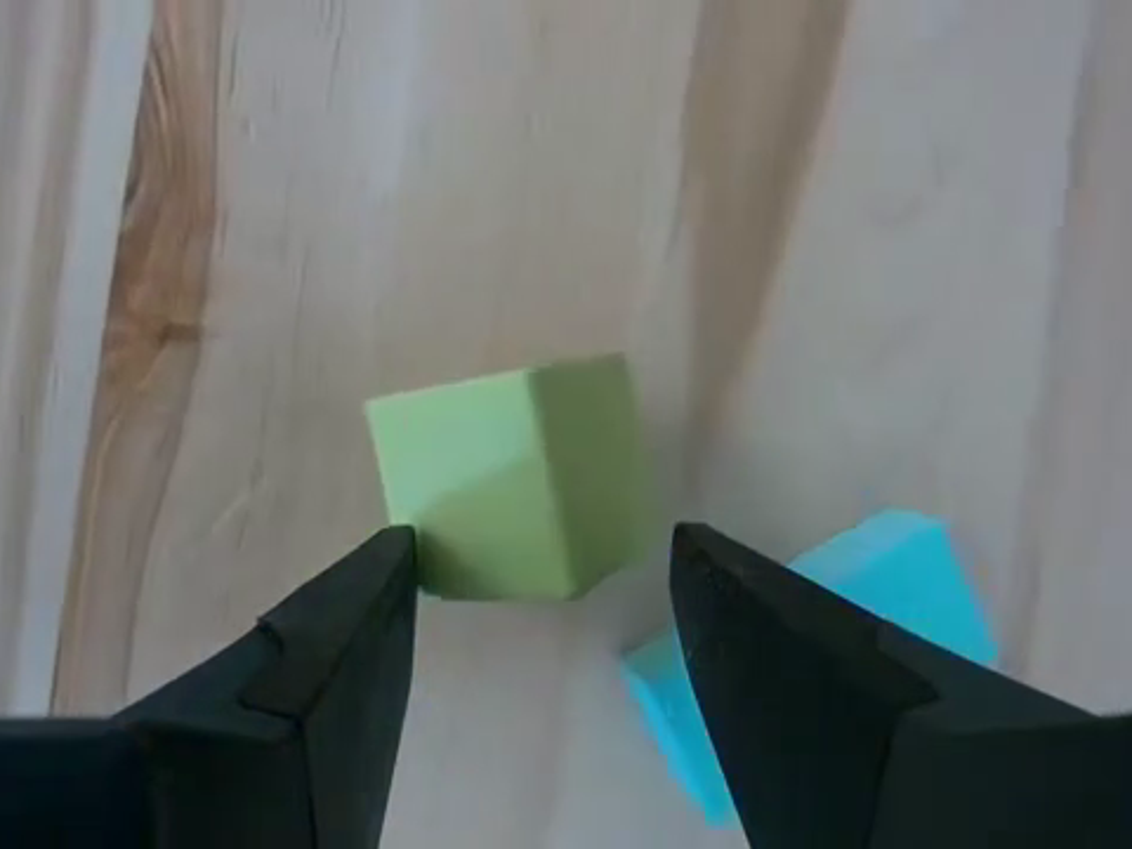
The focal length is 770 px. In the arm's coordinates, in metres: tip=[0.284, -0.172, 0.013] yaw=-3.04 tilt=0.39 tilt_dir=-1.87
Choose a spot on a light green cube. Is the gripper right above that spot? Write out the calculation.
Light green cube: pixel (515, 472)
Spot straight below the gripper: (554, 565)
Error right in the picture ≈ -0.008 m
Error up in the picture ≈ 0.014 m
Picture right, in the arm's axes = (cos(yaw), sin(yaw)) = (cos(-3.04), sin(-3.04)) = (-0.995, -0.101)
Picture up, in the arm's axes = (-sin(yaw), cos(yaw)) = (0.101, -0.995)
Move = error right · picture right + error up · picture up = -0.008 · (-0.995, -0.101) + 0.014 · (0.101, -0.995) = (0.009, -0.013) m
New position = tip + move = (0.284, -0.172) + (0.009, -0.013) = (0.293, -0.185) m
Distance to move = √(0.009² + (-0.013)²) = 0.016 m
Lined up (within 0.02 m)? 0.016 < 0.02, so yes
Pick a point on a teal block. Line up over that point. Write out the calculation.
Teal block: pixel (909, 583)
Spot straight below the gripper: (554, 565)
Error right in the picture ≈ 0.067 m
Error up in the picture ≈ -0.008 m
Picture right, in the arm's axes = (cos(yaw), sin(yaw)) = (cos(-3.04), sin(-3.04)) = (-0.995, -0.101)
Picture up, in the arm's axes = (-sin(yaw), cos(yaw)) = (0.101, -0.995)
Move = error right · picture right + error up · picture up = 0.067 · (-0.995, -0.101) + (-0.008) · (0.101, -0.995) = (-0.067, 0.001) m
New position = tip + move = (0.284, -0.172) + (-0.067, 0.001) = (0.217, -0.171) m
Distance to move = √((-0.067)² + 0.001²) = 0.067 m
Lined up before moving (within 0.02 m)? 0.067 ≥ 0.02, so no
